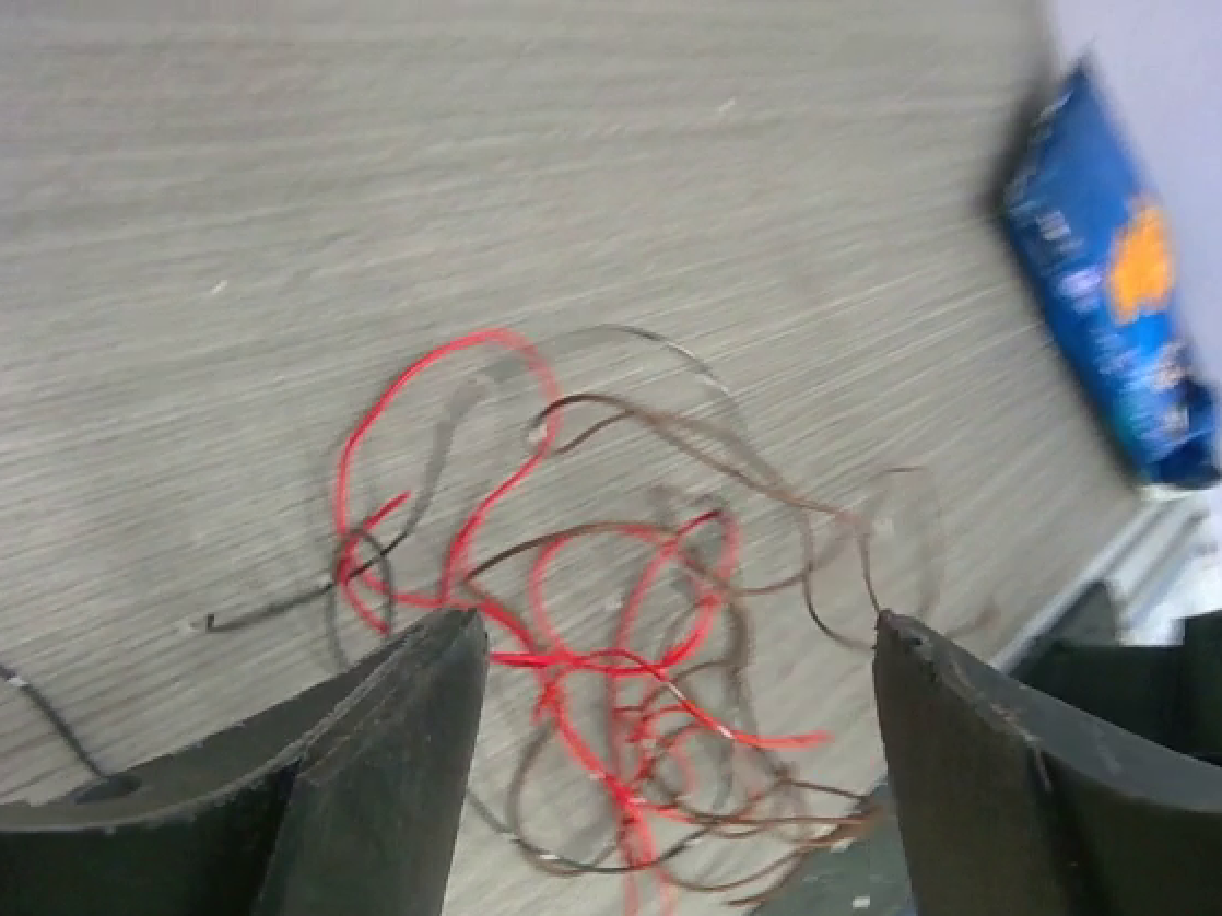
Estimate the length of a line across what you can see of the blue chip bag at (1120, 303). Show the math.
Real span ≈ 27.4 cm
Edges: (1038, 120), (1204, 489)
Apparent span = √((1204 - 1038)² + (489 - 120)²) = 405 px
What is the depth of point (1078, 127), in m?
0.523
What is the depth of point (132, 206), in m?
0.203
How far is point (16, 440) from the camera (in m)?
0.183
